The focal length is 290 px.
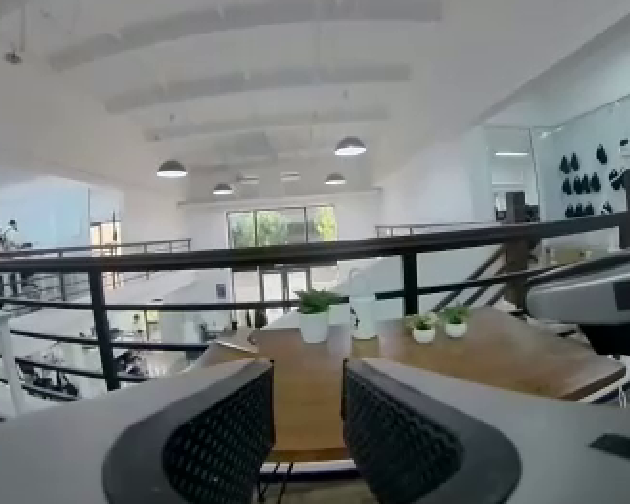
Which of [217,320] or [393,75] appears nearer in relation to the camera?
[393,75]

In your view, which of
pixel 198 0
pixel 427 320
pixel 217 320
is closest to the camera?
pixel 427 320

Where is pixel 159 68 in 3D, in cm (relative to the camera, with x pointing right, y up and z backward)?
(-240.7, 279.0, -358.0)

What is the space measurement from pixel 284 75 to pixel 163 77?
2.008m

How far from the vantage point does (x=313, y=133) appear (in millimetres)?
6032

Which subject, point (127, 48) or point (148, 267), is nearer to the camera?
point (148, 267)

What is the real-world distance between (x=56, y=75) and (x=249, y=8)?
3.189 metres

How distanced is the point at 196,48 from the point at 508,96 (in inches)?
157.91

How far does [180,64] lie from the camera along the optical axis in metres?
3.599

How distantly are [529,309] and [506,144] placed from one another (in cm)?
489.0

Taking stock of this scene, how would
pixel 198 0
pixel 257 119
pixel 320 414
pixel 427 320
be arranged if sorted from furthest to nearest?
pixel 257 119
pixel 198 0
pixel 427 320
pixel 320 414

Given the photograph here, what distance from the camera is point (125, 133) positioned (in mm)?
4901

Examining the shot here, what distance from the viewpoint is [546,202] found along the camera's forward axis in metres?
3.715

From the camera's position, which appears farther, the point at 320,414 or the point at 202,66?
the point at 202,66

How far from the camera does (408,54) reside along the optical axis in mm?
3713

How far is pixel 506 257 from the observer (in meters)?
2.749

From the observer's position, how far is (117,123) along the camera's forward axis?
463.3cm

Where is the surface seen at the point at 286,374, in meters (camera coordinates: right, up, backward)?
(-0.071, -0.313, -0.716)

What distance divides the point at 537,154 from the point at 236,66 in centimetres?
491.0

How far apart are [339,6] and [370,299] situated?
3.684 m

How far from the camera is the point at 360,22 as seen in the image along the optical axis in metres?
3.066

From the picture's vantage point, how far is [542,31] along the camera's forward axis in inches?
63.05

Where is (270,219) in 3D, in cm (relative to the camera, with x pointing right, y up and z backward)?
(-104.2, 76.2, -673.9)
